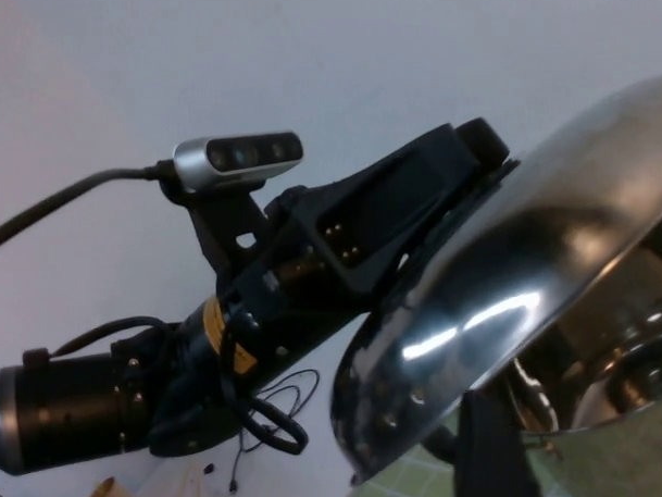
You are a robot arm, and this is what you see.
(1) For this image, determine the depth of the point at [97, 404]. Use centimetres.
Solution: 33.2 cm
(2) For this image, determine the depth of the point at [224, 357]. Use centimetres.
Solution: 30.4 cm
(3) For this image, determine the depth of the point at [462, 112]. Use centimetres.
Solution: 75.1 cm
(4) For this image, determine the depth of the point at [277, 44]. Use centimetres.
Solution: 85.8 cm
